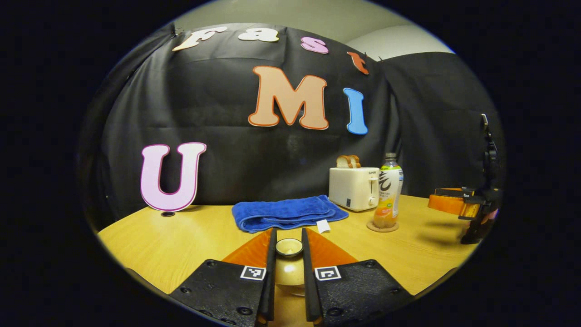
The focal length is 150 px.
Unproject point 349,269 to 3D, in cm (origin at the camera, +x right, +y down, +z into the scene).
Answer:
(3.7, 7.5, 6.4)

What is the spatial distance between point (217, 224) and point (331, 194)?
0.46m

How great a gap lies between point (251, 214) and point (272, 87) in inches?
21.34

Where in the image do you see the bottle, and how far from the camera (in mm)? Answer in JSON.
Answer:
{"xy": [388, 193], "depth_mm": 277}

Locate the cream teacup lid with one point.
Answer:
[288,248]

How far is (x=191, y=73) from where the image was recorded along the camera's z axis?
397 mm

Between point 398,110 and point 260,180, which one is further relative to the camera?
point 398,110

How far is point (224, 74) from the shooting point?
17.75 inches

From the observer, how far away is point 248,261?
0.08m

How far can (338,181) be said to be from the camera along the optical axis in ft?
1.76

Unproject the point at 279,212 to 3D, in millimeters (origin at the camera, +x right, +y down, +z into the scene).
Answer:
(-35, 163, 415)

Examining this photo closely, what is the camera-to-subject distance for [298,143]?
1.902 ft

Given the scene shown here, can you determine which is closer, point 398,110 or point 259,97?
point 259,97

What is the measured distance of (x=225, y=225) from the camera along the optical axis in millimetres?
344

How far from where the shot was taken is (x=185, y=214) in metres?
0.37

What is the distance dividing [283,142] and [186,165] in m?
0.39

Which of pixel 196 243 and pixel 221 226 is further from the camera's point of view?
pixel 221 226

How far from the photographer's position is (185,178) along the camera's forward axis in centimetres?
42.5

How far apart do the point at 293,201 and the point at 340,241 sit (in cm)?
27.4
